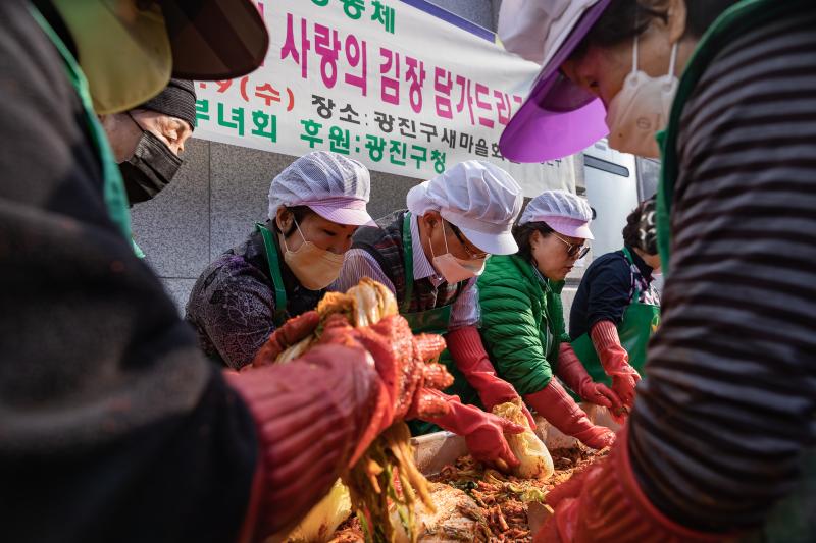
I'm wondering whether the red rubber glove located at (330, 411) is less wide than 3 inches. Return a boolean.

False

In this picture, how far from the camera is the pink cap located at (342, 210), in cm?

About 166.1 centimetres

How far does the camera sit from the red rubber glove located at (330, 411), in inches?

About 28.9 inches

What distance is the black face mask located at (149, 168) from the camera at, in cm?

About 154.1 centimetres

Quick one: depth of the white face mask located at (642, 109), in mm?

About 891 millimetres

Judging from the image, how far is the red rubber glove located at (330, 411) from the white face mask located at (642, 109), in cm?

About 53.2 centimetres

